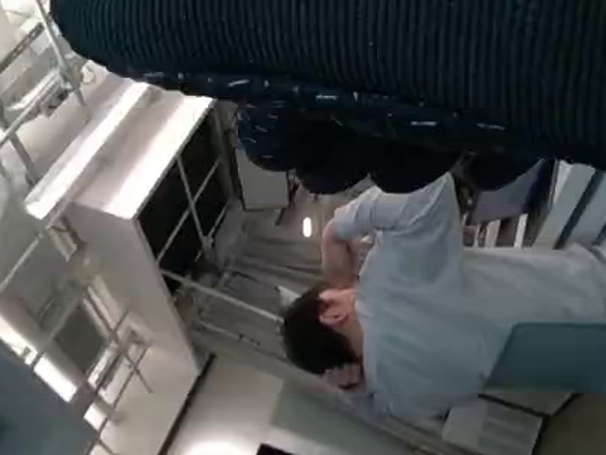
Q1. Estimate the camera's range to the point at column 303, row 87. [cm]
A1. About 7.9 cm.

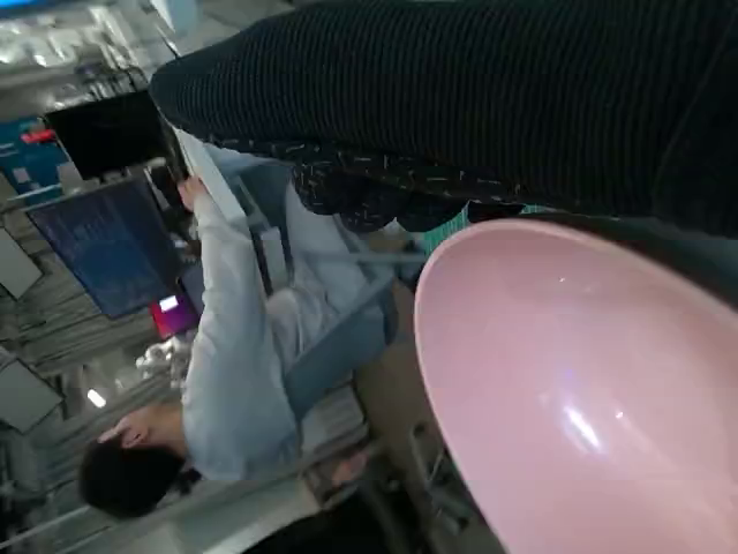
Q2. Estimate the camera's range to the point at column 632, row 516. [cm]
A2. About 19.3 cm.

